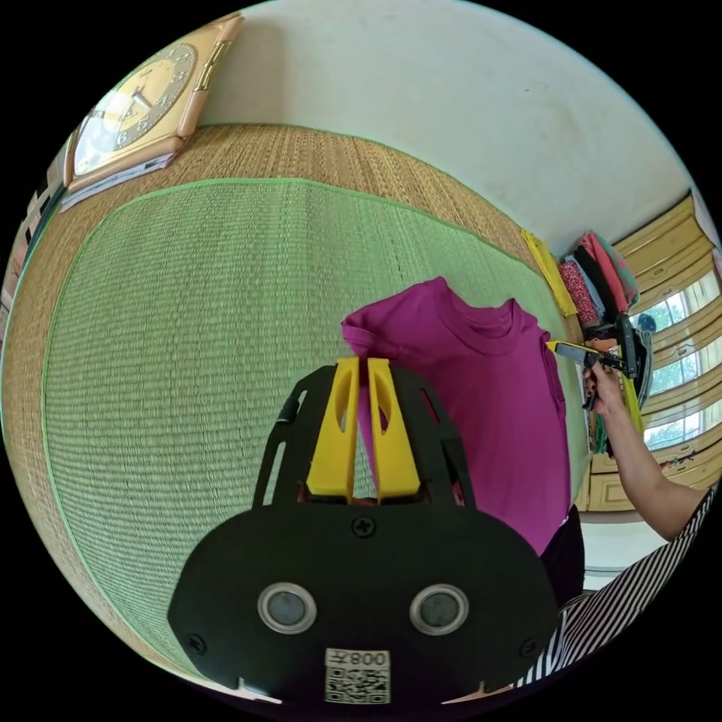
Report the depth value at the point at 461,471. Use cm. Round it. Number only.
7
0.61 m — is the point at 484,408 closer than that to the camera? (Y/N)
Y
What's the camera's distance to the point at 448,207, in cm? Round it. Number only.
34
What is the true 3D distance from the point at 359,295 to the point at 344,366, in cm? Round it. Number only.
11
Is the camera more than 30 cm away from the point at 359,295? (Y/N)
N
